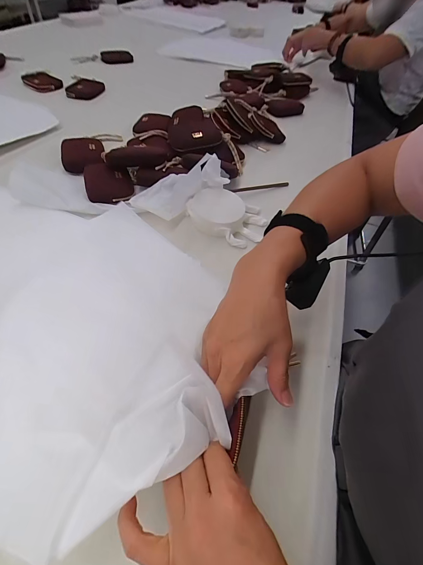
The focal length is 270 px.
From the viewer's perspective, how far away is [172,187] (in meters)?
0.49

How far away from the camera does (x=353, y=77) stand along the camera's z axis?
1.00m

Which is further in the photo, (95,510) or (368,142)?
(368,142)

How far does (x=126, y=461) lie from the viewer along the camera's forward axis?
0.20 meters

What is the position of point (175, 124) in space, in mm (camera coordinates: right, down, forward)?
(-87, -387, 673)

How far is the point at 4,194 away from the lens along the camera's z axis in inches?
18.34

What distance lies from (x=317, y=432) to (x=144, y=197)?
441mm

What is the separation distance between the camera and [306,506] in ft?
0.89

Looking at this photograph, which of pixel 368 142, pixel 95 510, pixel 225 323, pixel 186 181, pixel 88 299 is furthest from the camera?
pixel 368 142

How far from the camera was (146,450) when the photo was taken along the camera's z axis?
0.20 m

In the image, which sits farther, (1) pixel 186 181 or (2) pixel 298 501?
(1) pixel 186 181

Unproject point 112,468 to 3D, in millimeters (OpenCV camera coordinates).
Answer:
(-71, 134, 197)

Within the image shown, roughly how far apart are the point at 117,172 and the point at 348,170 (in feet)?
1.30

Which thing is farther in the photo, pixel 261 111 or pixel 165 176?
pixel 261 111

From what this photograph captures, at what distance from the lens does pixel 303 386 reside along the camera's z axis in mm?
336

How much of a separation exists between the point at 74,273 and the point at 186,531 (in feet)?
1.08

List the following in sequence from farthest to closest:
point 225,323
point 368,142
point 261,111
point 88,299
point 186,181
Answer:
1. point 368,142
2. point 261,111
3. point 186,181
4. point 88,299
5. point 225,323

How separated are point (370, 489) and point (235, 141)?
67.0cm

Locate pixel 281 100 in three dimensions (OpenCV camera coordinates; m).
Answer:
(0.221, -0.575, 0.867)

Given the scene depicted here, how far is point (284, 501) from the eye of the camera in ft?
0.90

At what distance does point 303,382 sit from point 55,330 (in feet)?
1.01

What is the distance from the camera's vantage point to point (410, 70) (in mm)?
910

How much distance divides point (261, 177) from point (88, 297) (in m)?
0.57
